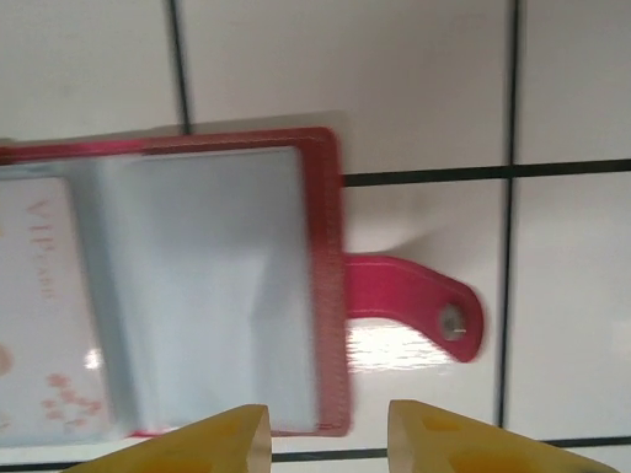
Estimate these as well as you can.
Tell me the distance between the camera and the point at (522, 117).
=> 148 millimetres.
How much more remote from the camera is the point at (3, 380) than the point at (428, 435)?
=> 84 millimetres.
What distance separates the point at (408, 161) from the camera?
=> 152 millimetres.
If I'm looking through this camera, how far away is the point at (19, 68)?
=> 147 millimetres.
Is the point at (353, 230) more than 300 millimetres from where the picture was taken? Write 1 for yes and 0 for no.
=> 0
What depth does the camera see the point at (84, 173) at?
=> 150 millimetres.
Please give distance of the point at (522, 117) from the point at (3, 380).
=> 186 millimetres.
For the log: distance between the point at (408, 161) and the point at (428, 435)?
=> 96 millimetres.
